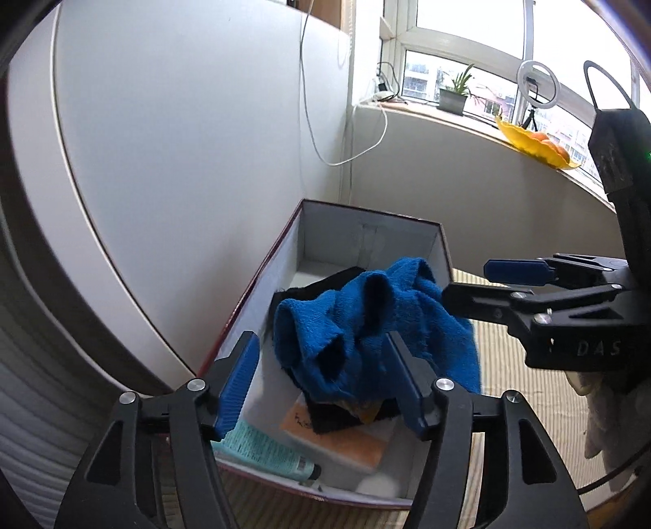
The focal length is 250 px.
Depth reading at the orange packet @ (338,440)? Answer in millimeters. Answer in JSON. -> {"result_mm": 163}
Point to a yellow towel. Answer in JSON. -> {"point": null}
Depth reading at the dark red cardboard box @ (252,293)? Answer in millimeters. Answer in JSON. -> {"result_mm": 215}
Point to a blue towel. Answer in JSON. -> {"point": [374, 326]}
